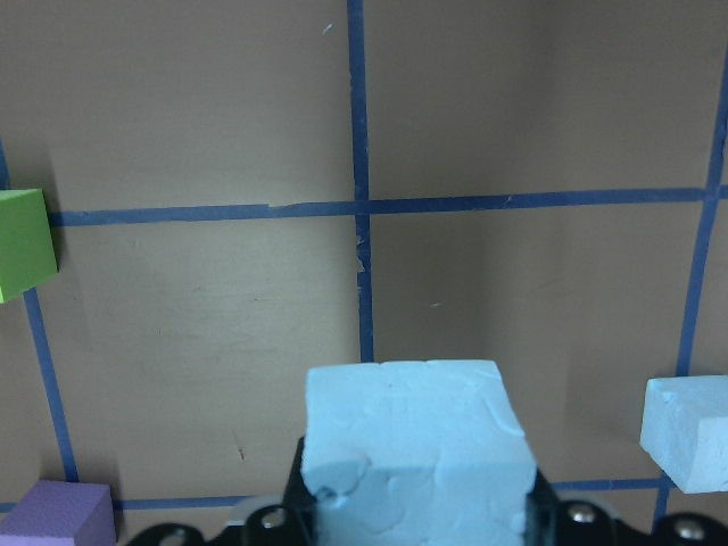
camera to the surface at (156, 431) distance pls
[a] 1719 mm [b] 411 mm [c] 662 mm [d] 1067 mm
[b] 411 mm
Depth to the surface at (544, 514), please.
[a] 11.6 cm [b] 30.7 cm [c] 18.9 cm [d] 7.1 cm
[a] 11.6 cm
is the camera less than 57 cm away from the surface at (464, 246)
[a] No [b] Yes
[b] Yes
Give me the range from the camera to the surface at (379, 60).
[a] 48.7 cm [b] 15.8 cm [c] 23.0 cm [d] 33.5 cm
[d] 33.5 cm
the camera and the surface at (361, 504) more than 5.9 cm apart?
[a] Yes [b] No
[a] Yes
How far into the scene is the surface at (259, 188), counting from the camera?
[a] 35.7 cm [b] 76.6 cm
[a] 35.7 cm
